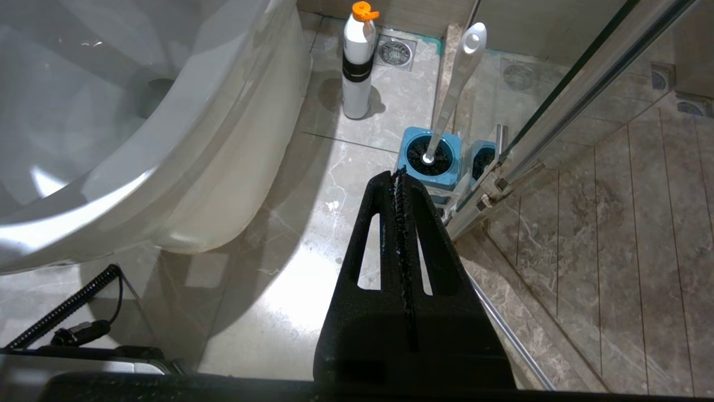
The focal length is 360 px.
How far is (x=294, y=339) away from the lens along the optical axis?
61.1 cm

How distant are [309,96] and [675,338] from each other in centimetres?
82.7

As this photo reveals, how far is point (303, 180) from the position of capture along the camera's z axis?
72.9 centimetres

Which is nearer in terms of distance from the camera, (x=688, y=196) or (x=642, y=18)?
(x=642, y=18)

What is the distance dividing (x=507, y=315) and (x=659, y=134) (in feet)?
1.87

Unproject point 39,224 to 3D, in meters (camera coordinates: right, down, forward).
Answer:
(-0.256, 0.019, 0.290)

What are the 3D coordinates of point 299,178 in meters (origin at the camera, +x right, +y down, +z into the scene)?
(-0.115, -0.044, 0.730)

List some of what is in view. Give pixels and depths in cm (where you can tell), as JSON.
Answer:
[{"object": "brush", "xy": [457, 84]}, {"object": "cleaner bottle", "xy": [357, 61], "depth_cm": 64.3}]

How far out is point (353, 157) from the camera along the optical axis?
2.478 feet

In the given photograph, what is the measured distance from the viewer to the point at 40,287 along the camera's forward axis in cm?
65.5

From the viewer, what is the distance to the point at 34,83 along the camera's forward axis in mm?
470

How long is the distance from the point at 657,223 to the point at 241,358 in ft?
2.67

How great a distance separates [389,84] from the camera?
2.742 feet

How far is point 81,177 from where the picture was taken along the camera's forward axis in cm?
31.1

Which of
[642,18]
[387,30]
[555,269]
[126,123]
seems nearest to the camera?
[642,18]

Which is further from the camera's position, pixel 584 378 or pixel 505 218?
pixel 505 218

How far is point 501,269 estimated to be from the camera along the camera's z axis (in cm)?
64.4

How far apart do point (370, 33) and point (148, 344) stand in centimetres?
64.7
